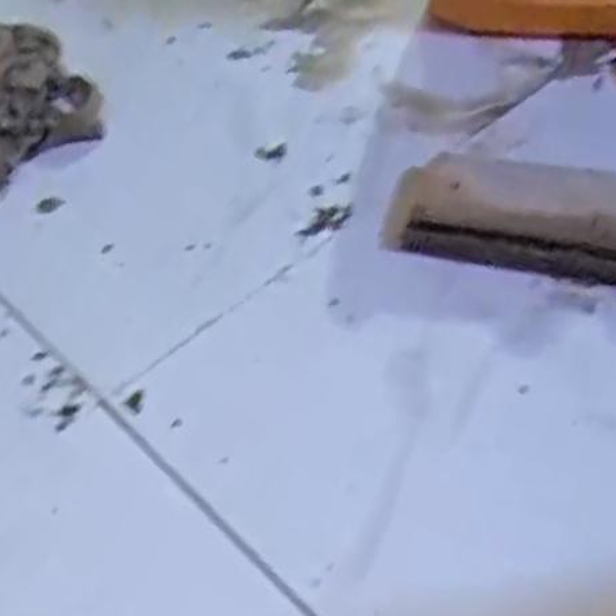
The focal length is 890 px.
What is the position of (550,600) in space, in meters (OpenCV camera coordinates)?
(0.133, 0.161, 0.485)

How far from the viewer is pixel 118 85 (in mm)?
849

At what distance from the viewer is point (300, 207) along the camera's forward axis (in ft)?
2.279

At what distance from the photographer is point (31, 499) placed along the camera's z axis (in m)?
0.535

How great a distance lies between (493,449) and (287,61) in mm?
443

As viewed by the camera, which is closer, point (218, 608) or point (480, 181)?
point (218, 608)

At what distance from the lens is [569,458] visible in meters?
0.528

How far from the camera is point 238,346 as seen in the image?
0.601 meters

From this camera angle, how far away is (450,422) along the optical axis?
21.57 inches

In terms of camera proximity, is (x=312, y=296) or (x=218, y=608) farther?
(x=312, y=296)

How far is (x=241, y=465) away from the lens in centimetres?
53.9

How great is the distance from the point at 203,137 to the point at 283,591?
0.423 metres

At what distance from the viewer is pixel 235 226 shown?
0.673m

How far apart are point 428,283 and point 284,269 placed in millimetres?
107

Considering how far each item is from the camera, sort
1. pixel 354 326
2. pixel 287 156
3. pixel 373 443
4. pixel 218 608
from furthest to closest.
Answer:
1. pixel 287 156
2. pixel 354 326
3. pixel 373 443
4. pixel 218 608

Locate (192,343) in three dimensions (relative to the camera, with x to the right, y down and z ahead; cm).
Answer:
(-7.9, 2.4, 60.3)

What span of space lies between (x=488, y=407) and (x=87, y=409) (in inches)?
10.14

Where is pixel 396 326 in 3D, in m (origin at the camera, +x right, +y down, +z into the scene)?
(0.061, 0.013, 0.606)

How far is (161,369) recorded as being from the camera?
0.590 m

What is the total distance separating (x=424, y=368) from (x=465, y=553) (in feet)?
0.420

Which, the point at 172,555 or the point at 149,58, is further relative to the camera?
the point at 149,58

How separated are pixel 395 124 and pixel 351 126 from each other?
0.036 meters

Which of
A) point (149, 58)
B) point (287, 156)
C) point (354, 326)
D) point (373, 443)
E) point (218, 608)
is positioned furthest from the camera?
point (149, 58)
